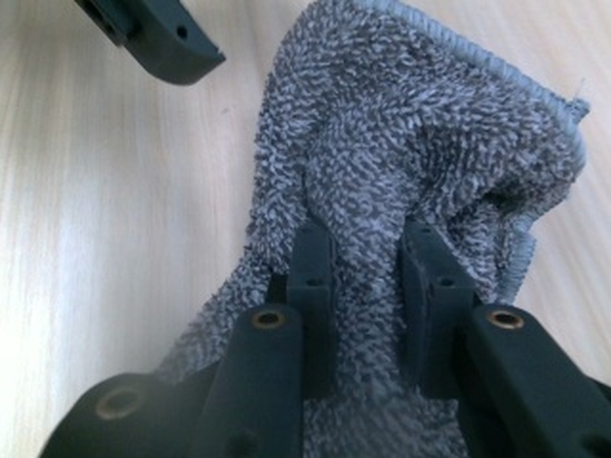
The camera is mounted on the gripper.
From the viewpoint of this photo, pixel (96, 268) is 15.1 cm away.
From the viewpoint of this photo, the cloth @ (401, 151) is 9.5 cm away.
From the viewpoint of this photo, pixel (46, 170) is 16.9 cm away.
